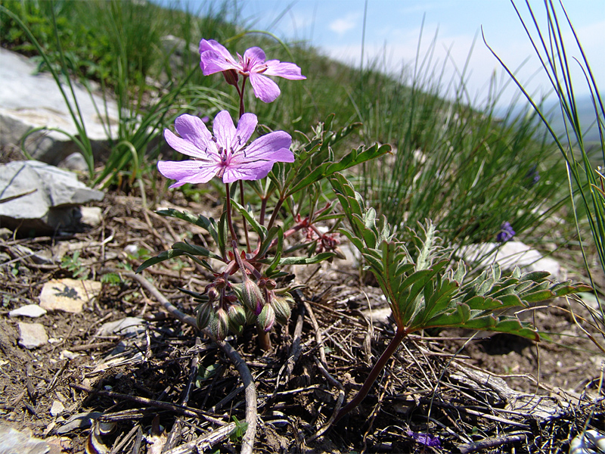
(1) How far does the camera sit from the gray stone at (511, 257)? In m, please. A rough figure will do.
Solution: The gray stone at (511, 257) sits about 0.18 m away.
(2) Please determine how far apart the gray stone at (511, 257) and the small pebble at (28, 312) are. In m, please. A rough figure will do.
Solution: 0.17 m
(3) Is the dead stick at (151, 402) more remote from the camera than the small pebble at (28, 312)? Write 1 for yes and 0 for no.
Solution: 0
